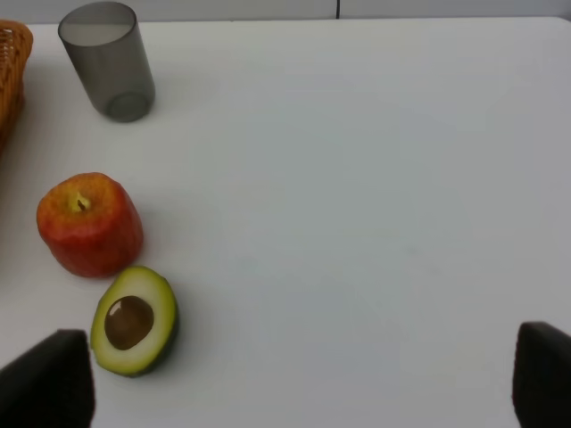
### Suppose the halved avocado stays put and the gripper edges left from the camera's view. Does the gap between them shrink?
yes

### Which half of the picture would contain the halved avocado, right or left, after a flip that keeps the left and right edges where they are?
left

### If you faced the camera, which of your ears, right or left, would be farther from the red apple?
left

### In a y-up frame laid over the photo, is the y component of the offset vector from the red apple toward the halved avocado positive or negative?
negative

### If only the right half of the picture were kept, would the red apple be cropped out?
yes

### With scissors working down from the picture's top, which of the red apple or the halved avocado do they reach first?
the red apple

